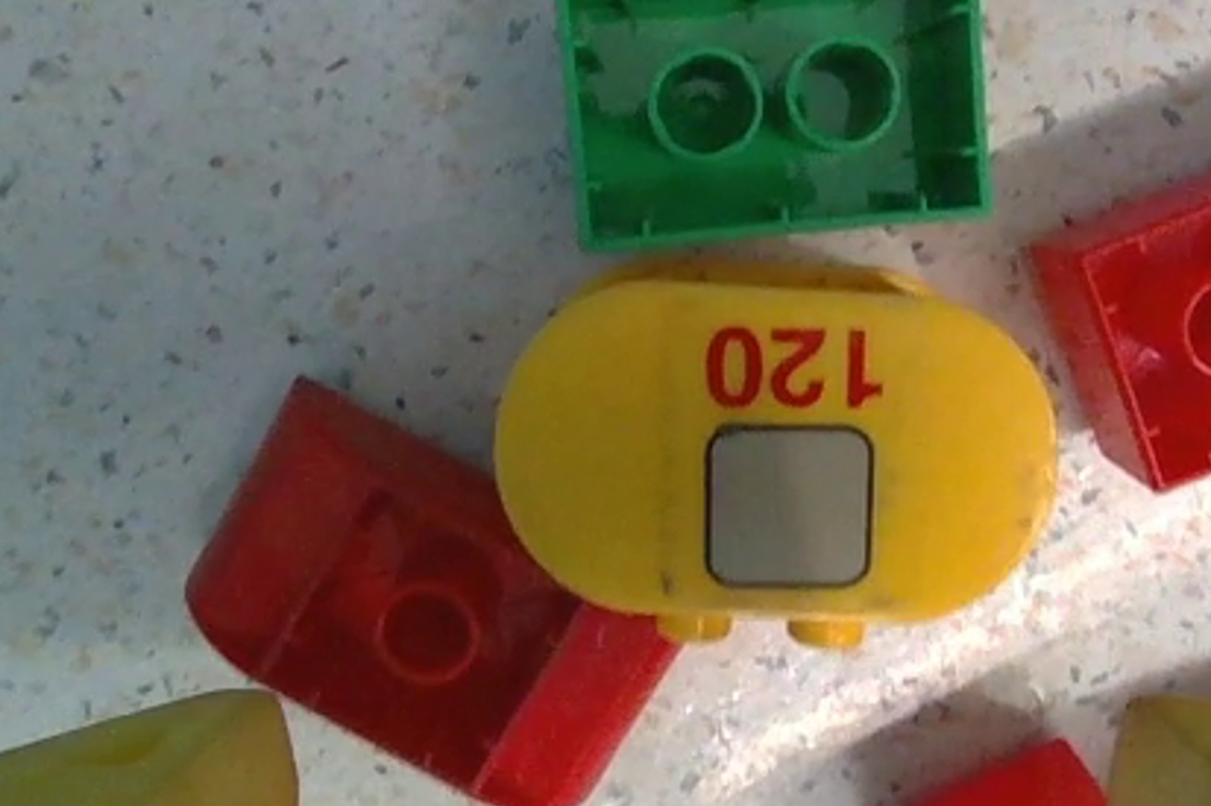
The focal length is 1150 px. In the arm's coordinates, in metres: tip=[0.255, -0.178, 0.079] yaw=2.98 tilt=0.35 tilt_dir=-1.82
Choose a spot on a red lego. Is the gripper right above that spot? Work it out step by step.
Red lego: at (365, 581)
Going straight down, the gripper lands at: (687, 600)
Offset right in the image ~ -0.039 m
Offset up in the image ~ -0.001 m
Image right, in the arm's axes = (cos(yaw), sin(yaw)) = (cos(2.98), sin(2.98)) = (-0.987, 0.161)
Image up, in the arm's axes = (-sin(yaw), cos(yaw)) = (-0.161, -0.987)
Move = offset right * image right + offset up * image up = -0.039 * (-0.987, 0.161) + (-0.001) * (-0.161, -0.987) = (0.039, -0.005) m
Target = tip + move = (0.255, -0.178) + (0.039, -0.005) = (0.294, -0.183) m
Distance to move = sqrt(0.039**2 + (-0.005)**2) = 0.039 m
Lined up (within 0.02 m)? 0.039 >= 0.02, so no
